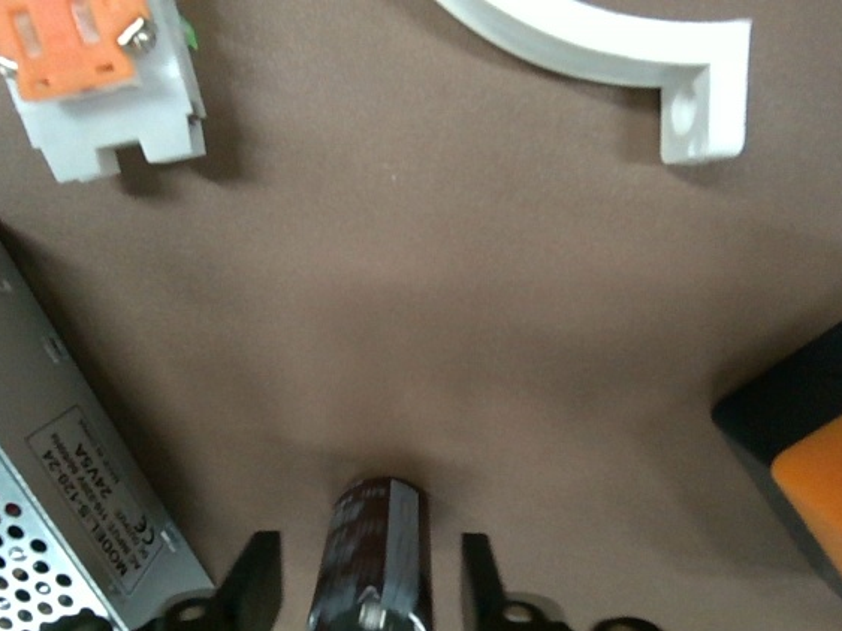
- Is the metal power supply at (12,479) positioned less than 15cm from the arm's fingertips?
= Yes.
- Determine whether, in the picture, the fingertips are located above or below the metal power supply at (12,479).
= Below.
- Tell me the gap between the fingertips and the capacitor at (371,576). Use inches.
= 1.4
